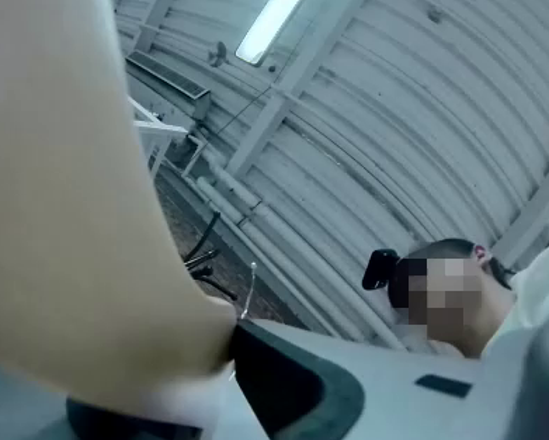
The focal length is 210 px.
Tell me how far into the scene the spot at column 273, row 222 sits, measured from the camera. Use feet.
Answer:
It's roughly 4.8 feet from the lens.
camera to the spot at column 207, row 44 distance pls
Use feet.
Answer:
The depth is 5.4 feet.
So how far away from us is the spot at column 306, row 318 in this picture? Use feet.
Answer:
Its depth is about 5.1 feet.
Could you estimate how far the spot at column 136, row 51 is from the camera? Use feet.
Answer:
Its depth is about 5.4 feet.
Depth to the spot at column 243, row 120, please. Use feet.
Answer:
Approximately 5.7 feet.
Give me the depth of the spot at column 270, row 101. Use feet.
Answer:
Around 4.8 feet.
